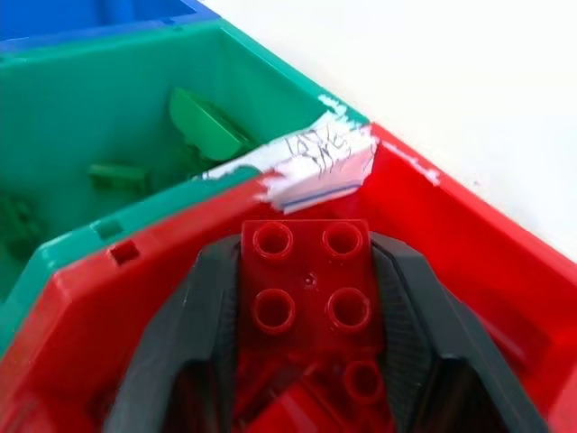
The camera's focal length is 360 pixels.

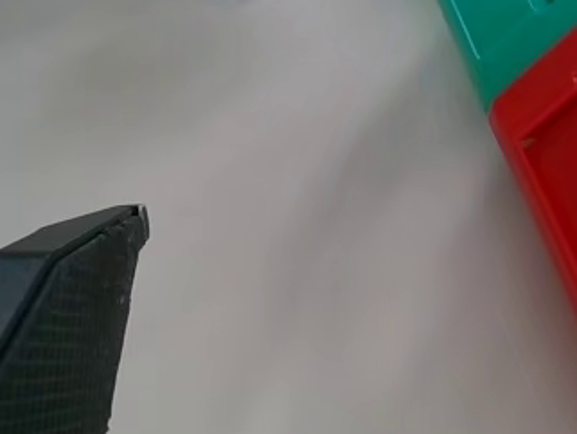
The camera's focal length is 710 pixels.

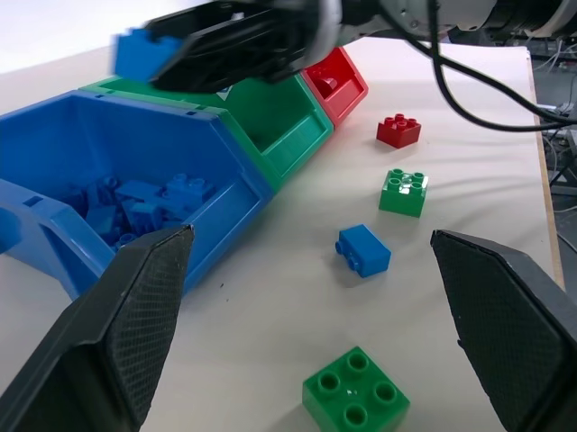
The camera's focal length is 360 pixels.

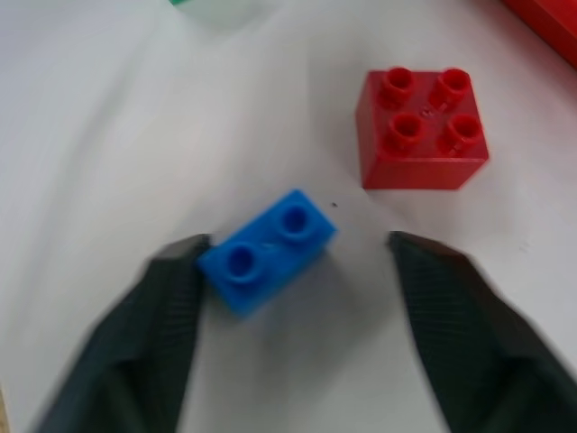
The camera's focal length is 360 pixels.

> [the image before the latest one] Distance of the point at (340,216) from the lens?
27.8 cm.
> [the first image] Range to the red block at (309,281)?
7.9 cm.
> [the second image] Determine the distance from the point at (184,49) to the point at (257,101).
3.7 cm.
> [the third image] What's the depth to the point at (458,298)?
8.8 cm.
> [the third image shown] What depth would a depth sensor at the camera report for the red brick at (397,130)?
35.2 cm.
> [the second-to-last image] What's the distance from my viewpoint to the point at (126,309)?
6.2 cm.
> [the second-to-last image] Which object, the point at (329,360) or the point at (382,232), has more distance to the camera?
The point at (382,232).
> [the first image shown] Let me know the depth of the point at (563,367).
11.2 cm.
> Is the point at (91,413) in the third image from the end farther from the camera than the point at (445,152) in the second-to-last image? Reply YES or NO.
NO.
